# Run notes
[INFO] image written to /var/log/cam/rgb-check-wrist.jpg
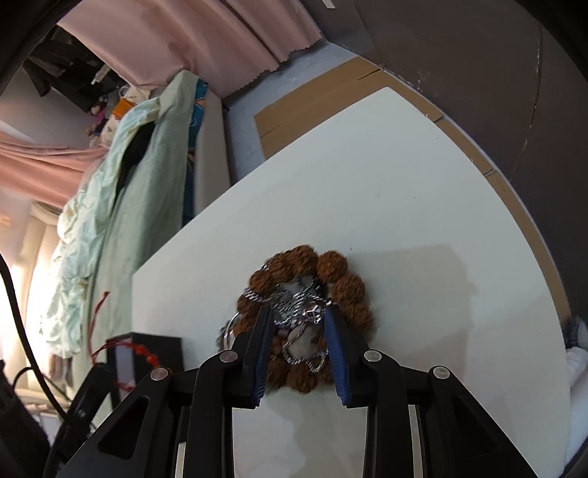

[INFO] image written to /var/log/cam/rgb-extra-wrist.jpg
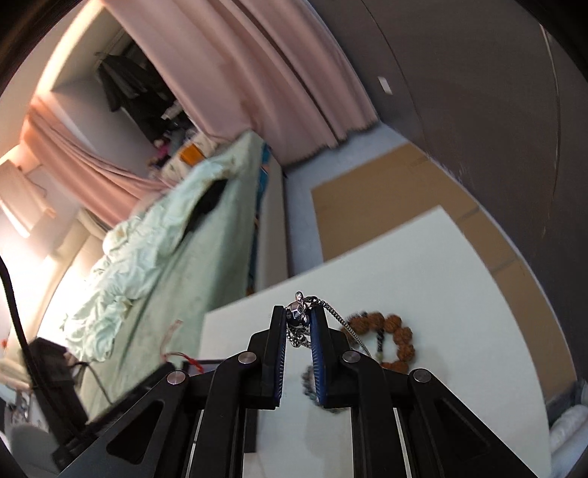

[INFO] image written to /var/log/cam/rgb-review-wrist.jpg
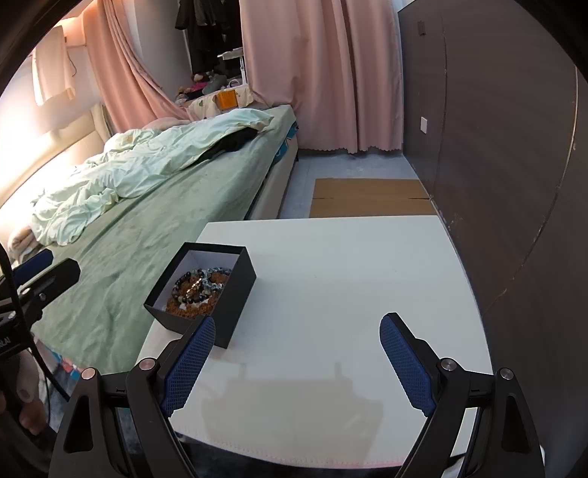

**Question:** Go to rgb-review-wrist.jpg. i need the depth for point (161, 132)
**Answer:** I'd estimate 119.6 centimetres.

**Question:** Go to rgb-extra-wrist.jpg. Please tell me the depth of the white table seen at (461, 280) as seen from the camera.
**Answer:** It's about 19.4 centimetres away.

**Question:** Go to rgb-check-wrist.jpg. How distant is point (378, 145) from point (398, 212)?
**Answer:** They're about 5.9 centimetres apart.

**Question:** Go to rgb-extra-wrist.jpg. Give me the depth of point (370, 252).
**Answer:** 29.4 centimetres.

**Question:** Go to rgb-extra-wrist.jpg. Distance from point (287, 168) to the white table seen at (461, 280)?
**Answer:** It's about 162.4 centimetres.

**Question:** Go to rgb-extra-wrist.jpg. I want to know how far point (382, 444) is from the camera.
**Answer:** Its depth is about 3.5 centimetres.

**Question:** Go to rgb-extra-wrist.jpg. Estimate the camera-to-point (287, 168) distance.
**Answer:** Maybe 169.8 centimetres.

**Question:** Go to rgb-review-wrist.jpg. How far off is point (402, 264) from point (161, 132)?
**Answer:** It comes to 152.2 centimetres.

